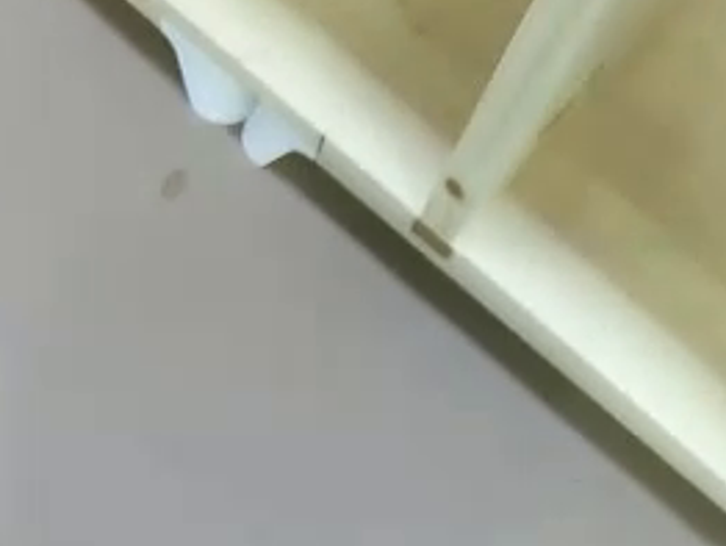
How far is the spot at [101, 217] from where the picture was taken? 469 mm
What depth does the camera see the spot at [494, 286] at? 420 mm
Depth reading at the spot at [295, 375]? 456 mm
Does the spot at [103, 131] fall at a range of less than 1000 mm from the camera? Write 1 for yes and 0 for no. 1
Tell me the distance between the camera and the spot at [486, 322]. 482 mm
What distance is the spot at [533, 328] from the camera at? 423 mm
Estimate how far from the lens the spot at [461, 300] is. 485 mm
